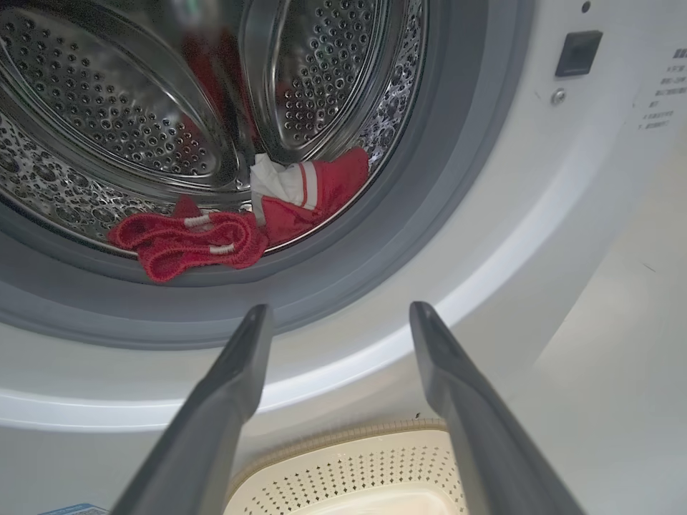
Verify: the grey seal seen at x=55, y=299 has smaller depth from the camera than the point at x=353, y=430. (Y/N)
Y.
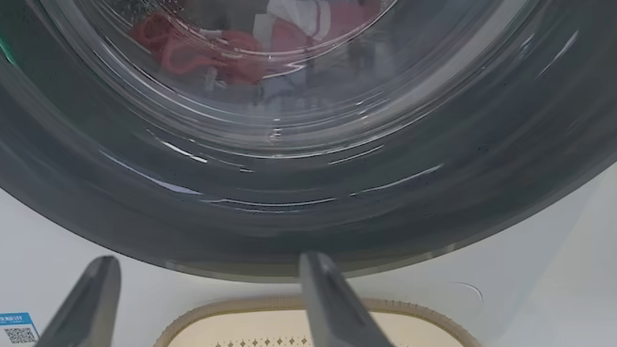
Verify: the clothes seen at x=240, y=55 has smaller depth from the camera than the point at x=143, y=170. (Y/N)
N.
